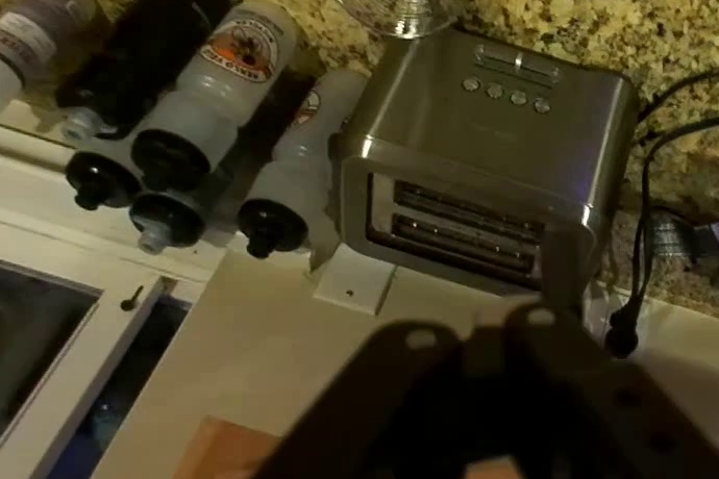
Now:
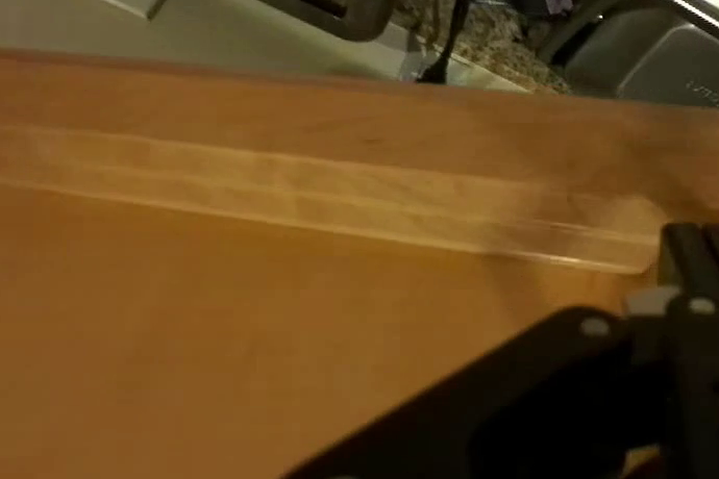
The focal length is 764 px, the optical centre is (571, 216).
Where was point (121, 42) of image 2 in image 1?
[357, 339]
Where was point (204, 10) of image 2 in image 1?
[418, 296]
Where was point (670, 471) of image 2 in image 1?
on the gripper
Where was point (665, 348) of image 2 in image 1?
on the gripper
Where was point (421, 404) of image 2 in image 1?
on the gripper
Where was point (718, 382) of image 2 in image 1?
on the gripper
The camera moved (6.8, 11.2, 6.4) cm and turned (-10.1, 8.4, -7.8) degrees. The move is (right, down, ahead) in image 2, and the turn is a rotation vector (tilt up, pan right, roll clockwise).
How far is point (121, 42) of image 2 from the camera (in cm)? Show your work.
In image 1: (357, 339)
Lens distortion: small
With the camera's turn undone = (357, 339) rotated by (10.1, -8.4, 7.8) degrees = (227, 167)
Disparity in y = 167 - 42 = 125 px
Pixels from centre = 167 - 216 = -49 px
Depth = (focal length * move down - pixels from centre * move ahead) / disparity = (764 * 11.2 - (-49) * 6.4) / 125 = (8556.8 - (-313.6)) / 125 = 8870.4 / 125 = 71.0 cm
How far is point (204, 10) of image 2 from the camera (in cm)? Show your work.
In image 1: (418, 296)
Lens distortion: small
With the camera's turn undone = (418, 296) rotated by (10.1, -8.4, 7.8) degrees = (297, 131)
Disparity in y = 131 - 10 = 121 px
Pixels from centre = 131 - 216 = -85 px
Depth = (focal length * move down - pixels from centre * move ahead) / disparity = (764 * 11.2 - (-85) * 6.4) / 121 = (8556.8 - (-544)) / 121 = 9100.8 / 121 = 75.2 cm
